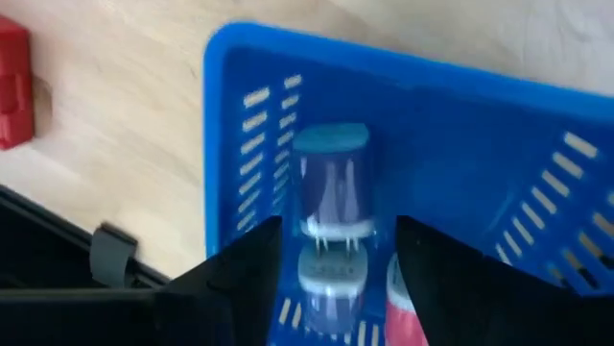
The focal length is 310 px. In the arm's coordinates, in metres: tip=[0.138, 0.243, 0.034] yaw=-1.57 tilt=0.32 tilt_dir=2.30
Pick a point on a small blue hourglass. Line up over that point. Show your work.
Small blue hourglass: at (331, 196)
Going straight down, the gripper lands at: (338, 226)
Offset right in the picture: about -0.004 m
Offset up in the picture: about 0.012 m
Picture right, in the arm's axes = (cos(yaw), sin(yaw)) = (cos(-1.57), sin(-1.57)) = (0.001, -1.000)
Picture up, in the arm's axes = (-sin(yaw), cos(yaw)) = (1.000, 0.001)
Move = offset right * picture right + offset up * picture up = -0.004 * (0.001, -1.000) + 0.012 * (1.000, 0.001) = (0.012, 0.004) m
Goal = tip + move = (0.138, 0.243) + (0.012, 0.004) = (0.150, 0.247) m
Distance to move = sqrt(0.012^2 + 0.004^2) = 0.013 m
Lined up before moving (within 0.02 m)? 0.013 < 0.02, so yes
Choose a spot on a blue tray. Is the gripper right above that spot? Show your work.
Blue tray: at (460, 126)
Going straight down, the gripper lands at: (338, 226)
Offset right in the picture: about 0.039 m
Offset up in the picture: about 0.027 m
Picture right, in the arm's axes = (cos(yaw), sin(yaw)) = (cos(-1.57), sin(-1.57)) = (0.001, -1.000)
Picture up, in the arm's axes = (-sin(yaw), cos(yaw)) = (1.000, 0.001)
Move = offset right * picture right + offset up * picture up = 0.039 * (0.001, -1.000) + 0.027 * (1.000, 0.001) = (0.027, -0.039) m
Goal = tip + move = (0.138, 0.243) + (0.027, -0.039) = (0.165, 0.204) m
Distance to move = sqrt(0.027^2 + (-0.039)^2) = 0.047 m
Lined up (within 0.02 m)? 0.047 >= 0.02, so no
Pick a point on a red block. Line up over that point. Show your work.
Red block: at (14, 87)
Going straight down, the gripper lands at: (338, 226)
Offset right in the picture: about -0.164 m
Offset up in the picture: about 0.029 m
Picture right, in the arm's axes = (cos(yaw), sin(yaw)) = (cos(-1.57), sin(-1.57)) = (0.001, -1.000)
Picture up, in the arm's axes = (-sin(yaw), cos(yaw)) = (1.000, 0.001)
Move = offset right * picture right + offset up * picture up = -0.164 * (0.001, -1.000) + 0.029 * (1.000, 0.001) = (0.029, 0.164) m
Goal = tip + move = (0.138, 0.243) + (0.029, 0.164) = (0.167, 0.407) m
Distance to move = sqrt(0.029^2 + 0.164^2) = 0.167 m
Lined up before moving (within 0.02 m)? 0.167 >= 0.02, so no
